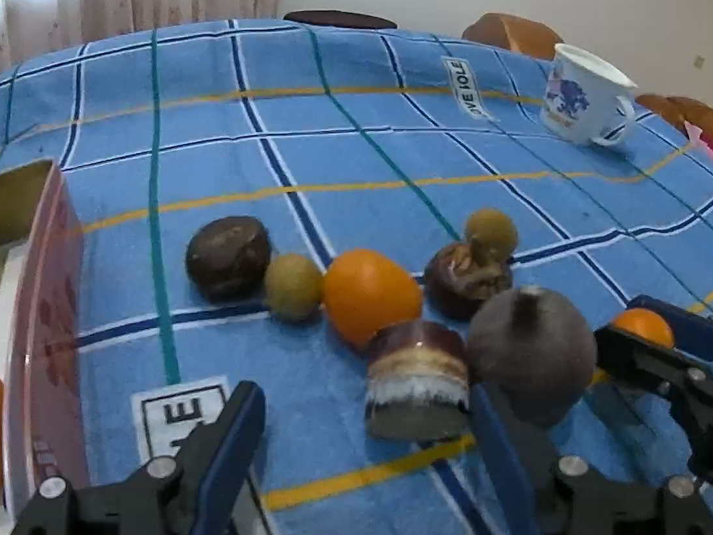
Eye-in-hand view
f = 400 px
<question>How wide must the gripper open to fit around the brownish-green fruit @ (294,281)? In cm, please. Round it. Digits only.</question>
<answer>2</answer>
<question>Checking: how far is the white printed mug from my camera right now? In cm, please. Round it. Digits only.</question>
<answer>33</answer>
